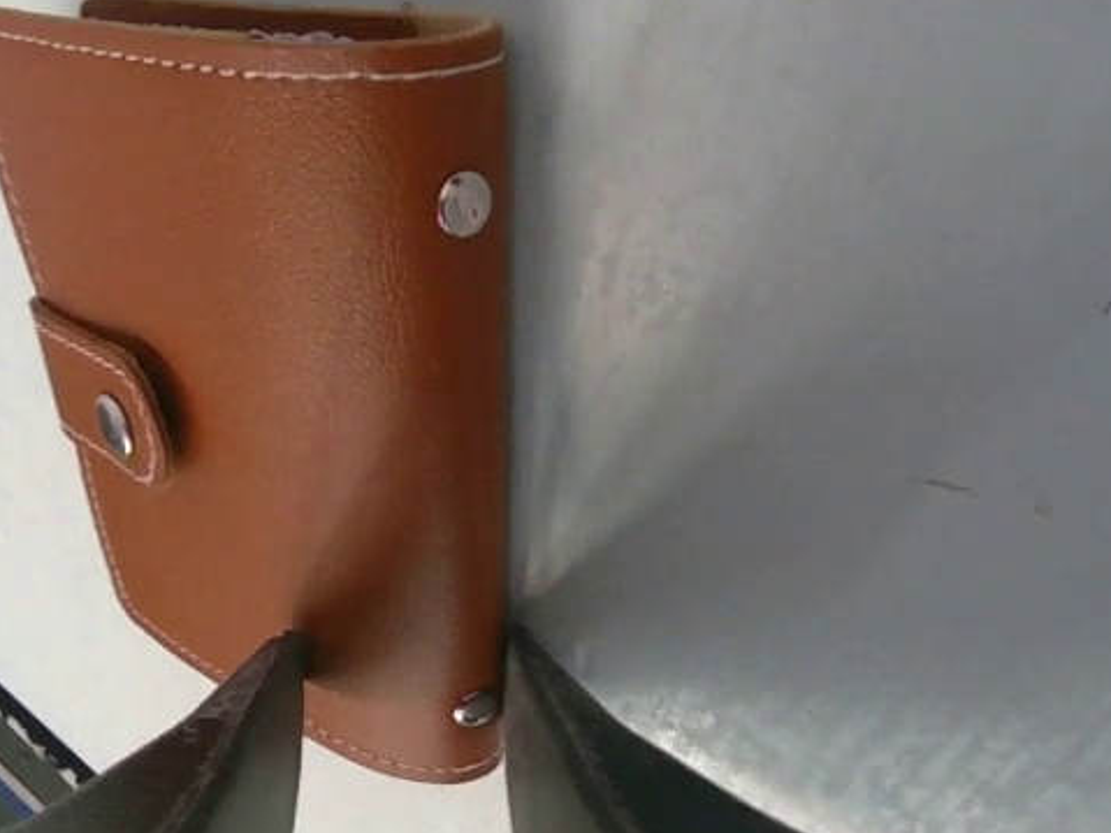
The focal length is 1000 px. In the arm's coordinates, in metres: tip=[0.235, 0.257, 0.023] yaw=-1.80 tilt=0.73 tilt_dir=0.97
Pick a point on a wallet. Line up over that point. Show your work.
Wallet: pixel (249, 149)
Going straight down, the gripper lands at: (401, 656)
Gap right in the picture: about -0.015 m
Gap up in the picture: about 0.072 m
Picture right, in the arm's axes = (cos(yaw), sin(yaw)) = (cos(-1.80), sin(-1.80)) = (-0.227, -0.974)
Picture up, in the arm's axes = (-sin(yaw), cos(yaw)) = (0.974, -0.227)
Move = gap right * picture right + gap up * picture up = -0.015 * (-0.227, -0.974) + 0.072 * (0.974, -0.227) = (0.074, -0.002) m
Goal = tip + move = (0.235, 0.257) + (0.074, -0.002) = (0.309, 0.255) m
Distance to move = sqrt(0.074^2 + (-0.002)^2) = 0.074 m
Lined up before the move (within 0.02 m)? 0.074 >= 0.02, so no
